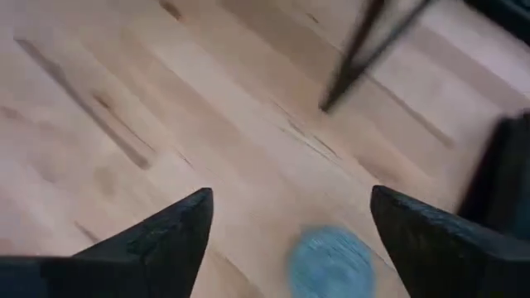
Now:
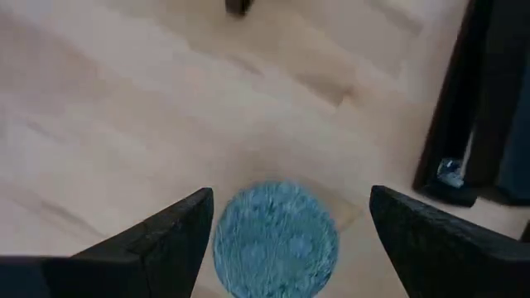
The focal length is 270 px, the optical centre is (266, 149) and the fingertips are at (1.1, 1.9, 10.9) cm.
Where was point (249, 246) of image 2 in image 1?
[305, 277]
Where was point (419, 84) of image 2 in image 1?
[445, 183]
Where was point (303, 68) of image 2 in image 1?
[362, 152]
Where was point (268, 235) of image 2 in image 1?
[321, 270]
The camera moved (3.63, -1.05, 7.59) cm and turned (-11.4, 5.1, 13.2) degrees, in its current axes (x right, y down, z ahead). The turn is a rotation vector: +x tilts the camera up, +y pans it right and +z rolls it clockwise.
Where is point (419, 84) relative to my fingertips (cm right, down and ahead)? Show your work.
In image 1: (445, 183)
Lens distortion: small
Without the rotation = (445, 183) rotated by (11.4, -5.1, -13.2) degrees = (411, 92)
Parallax in x = 411 - 419 = -8 px, too small to triangulate
Depth by eye ~ 17.7 cm
Right of the camera = (x - centre x) * depth / focal length = (419 - 266) * 17.7 / 270 = 10.0 cm
Down from the camera = (y - centre y) * depth / focal length = (84 - 149) * 17.7 / 270 = -4.3 cm
Offset = (right, down, depth) - fingertips = (10.0, -4.3, 17.7) - (1.1, 1.9, 10.9) = (8.9, -6.2, 6.8) cm
Between the fingers? no
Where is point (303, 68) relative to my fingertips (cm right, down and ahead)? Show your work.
In image 1: (362, 152)
Lens distortion: small
Without the rotation = (362, 152) rotated by (11.4, -5.1, -13.2) degrees = (330, 79)
Parallax in x = 330 - 303 = 27 px
Pixels from centre = 330 - 266 = 64 px
Depth = (focal length * move right - pixels from centre * move ahead) / parallax = (270 * 3.63 - 64 * 7.59) / 27 = (980.1 - 485.76) / 27 = 494.34 / 27 = 18.3 cm
Right of the camera = (x - centre x) * depth / focal length = (303 - 266) * 18.3 / 270 = 2.5 cm
Down from the camera = (y - centre y) * depth / focal length = (68 - 149) * 18.3 / 270 = -5.5 cm
Offset = (right, down, depth) - fingertips = (2.5, -5.5, 18.3) - (1.1, 1.9, 10.9) = (1.4, -7.4, 7.4) cm
Between the fingers? no
